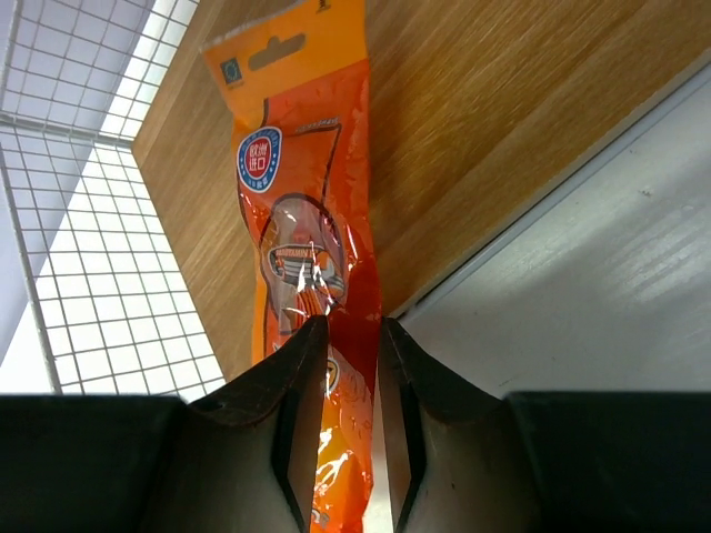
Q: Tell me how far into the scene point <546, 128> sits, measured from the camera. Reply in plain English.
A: The estimated depth of point <546, 128> from the camera is 11.7 centimetres.
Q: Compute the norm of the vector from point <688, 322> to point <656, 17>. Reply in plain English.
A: Between point <688, 322> and point <656, 17>, the distance is 7.4 centimetres.
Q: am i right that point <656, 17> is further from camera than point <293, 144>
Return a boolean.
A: false
